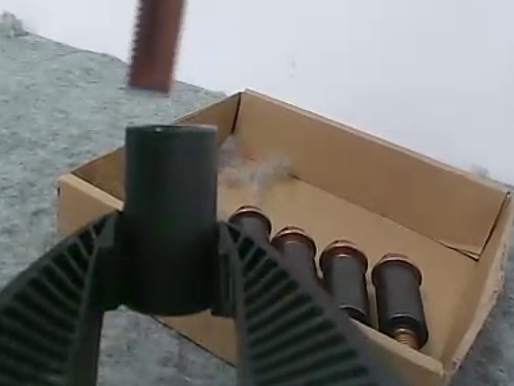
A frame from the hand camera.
**Before the grasp: does the black sleeve fit within a 4 centimeters grip aperture? True or false?**
true

**Depth to the black sleeve, please. [cm] Round it. Tell me briefly.**
12 centimeters from the camera.

**How long is the black sleeve please in cm? Round it. Tell me briefly.**
Best guess, 4 centimeters.

